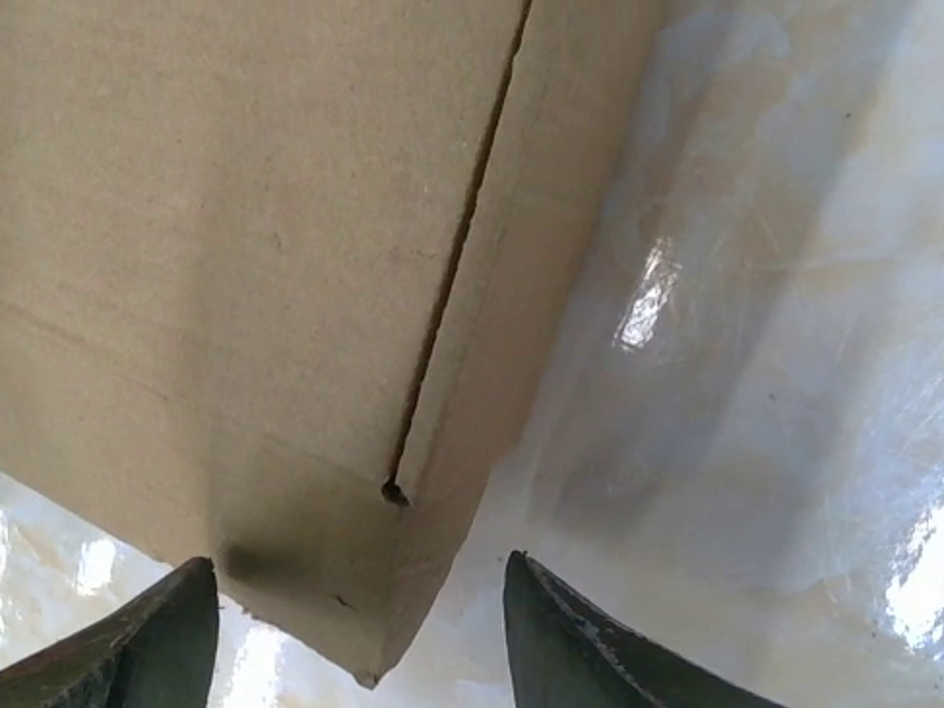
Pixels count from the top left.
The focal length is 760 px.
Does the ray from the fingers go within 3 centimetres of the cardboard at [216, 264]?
No
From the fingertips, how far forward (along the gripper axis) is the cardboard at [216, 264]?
2.4 centimetres
